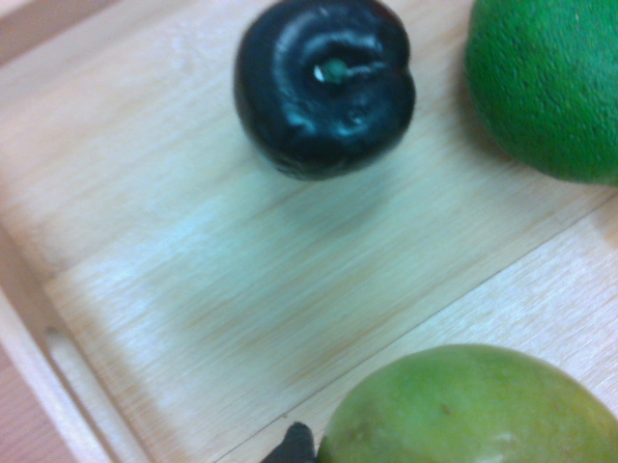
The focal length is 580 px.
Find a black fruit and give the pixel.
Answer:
[323,85]

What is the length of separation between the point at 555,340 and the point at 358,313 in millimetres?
79

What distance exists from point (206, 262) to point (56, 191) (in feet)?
0.200

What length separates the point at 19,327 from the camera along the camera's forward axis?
18.6 centimetres

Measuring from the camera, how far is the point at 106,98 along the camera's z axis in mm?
224

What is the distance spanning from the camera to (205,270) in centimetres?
22.2

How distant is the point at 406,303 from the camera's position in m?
0.228

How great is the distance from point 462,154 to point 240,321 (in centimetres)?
10.9

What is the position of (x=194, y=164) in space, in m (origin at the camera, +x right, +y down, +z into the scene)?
(-0.044, -0.023, 0.223)

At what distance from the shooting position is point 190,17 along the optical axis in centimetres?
22.4

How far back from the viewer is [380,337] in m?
0.226

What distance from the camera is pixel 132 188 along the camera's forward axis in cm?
22.3

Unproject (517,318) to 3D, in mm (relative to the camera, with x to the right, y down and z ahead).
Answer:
(81, 37, 232)

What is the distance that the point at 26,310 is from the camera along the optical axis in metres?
0.194
